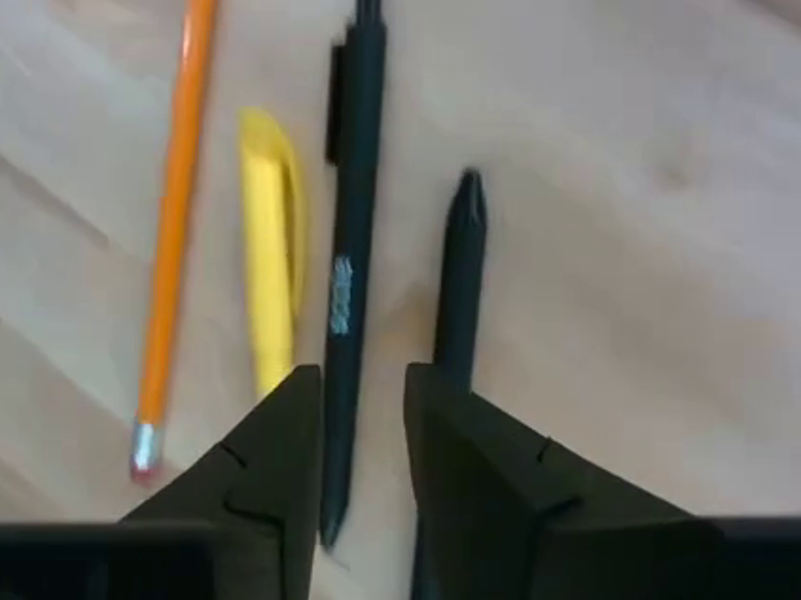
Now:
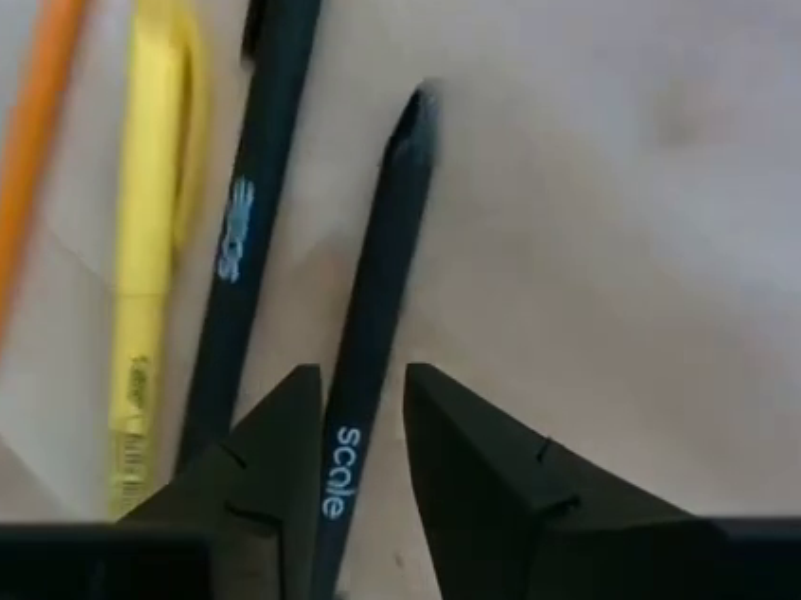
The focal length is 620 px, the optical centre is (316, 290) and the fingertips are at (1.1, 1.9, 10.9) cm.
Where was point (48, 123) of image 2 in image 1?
[184, 225]
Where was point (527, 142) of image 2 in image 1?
[561, 199]
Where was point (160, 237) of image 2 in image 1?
[283, 306]
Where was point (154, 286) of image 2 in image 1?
[281, 342]
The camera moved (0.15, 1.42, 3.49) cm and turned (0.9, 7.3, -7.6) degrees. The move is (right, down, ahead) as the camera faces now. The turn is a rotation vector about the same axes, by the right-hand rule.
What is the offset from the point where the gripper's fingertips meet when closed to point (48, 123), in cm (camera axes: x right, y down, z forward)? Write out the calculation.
Match in image 1: (184, 225)
Lens distortion: small
Corrected for the turn = (184, 225) rotated by (-0.9, -7.3, 7.6) degrees = (109, 210)
Disparity in y = 210 - 123 = 87 px
Pixels from centre = 210 - 290 = -80 px
Depth = (focal length * move down - pixels from centre * move ahead) / disparity = (620 * 1.42 - (-80) * 3.49) / 87 = (880.4 - (-279.2)) / 87 = 1159.6 / 87 = 13.3 cm
Right of the camera = (x - centre x) * depth / focal length = (48 - 316) * 13.3 / 620 = -5.7 cm
Down from the camera = (y - centre y) * depth / focal length = (123 - 290) * 13.3 / 620 = -3.6 cm
From the fingertips = (right, down, depth) - fingertips = (-5.7, -3.6, 13.3) - (1.1, 1.9, 10.9) = (-6.8, -5.5, 2.4) cm
Would the fingertips close on that exact spot? no
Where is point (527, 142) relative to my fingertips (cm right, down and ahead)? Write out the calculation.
Match in image 1: (561, 199)
Lens distortion: small
Corrected for the turn = (561, 199) rotated by (-0.9, -7.3, 7.6) degrees = (482, 239)
Disparity in y = 239 - 142 = 97 px
Pixels from centre = 239 - 290 = -51 px
Depth = (focal length * move down - pixels from centre * move ahead) / disparity = (620 * 1.42 - (-51) * 3.49) / 97 = (880.4 - (-177.99)) / 97 = 1058.39 / 97 = 10.9 cm
Right of the camera = (x - centre x) * depth / focal length = (527 - 316) * 10.9 / 620 = 3.7 cm
Down from the camera = (y - centre y) * depth / focal length = (142 - 290) * 10.9 / 620 = -2.6 cm
From the fingertips = (right, down, depth) - fingertips = (3.7, -2.6, 10.9) - (1.1, 1.9, 10.9) = (2.6, -4.5, 0.0) cm
Would the fingertips close on that exact spot? no
